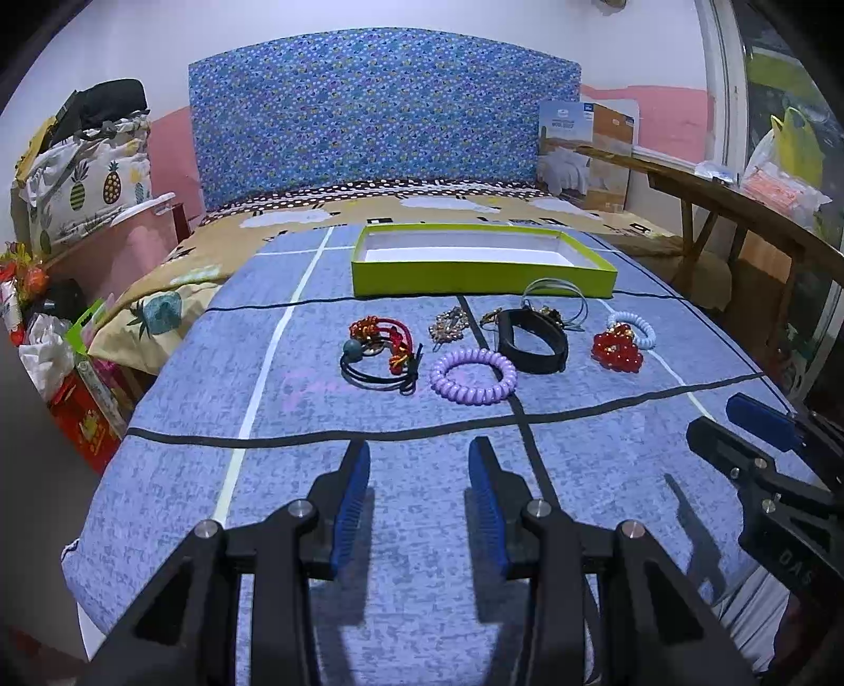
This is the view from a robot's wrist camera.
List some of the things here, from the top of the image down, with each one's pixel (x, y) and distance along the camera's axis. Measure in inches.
- cardboard box: [587, 182], 43.6 in
- green shallow box: [423, 258], 14.9 in
- black wristband: [527, 318], 9.8 in
- light blue coil hair tie: [648, 342], 9.1 in
- red bead bracelet: [615, 348], 8.4 in
- black cord bracelet: [405, 383], 7.8 in
- purple coil hair tie: [451, 391], 7.3 in

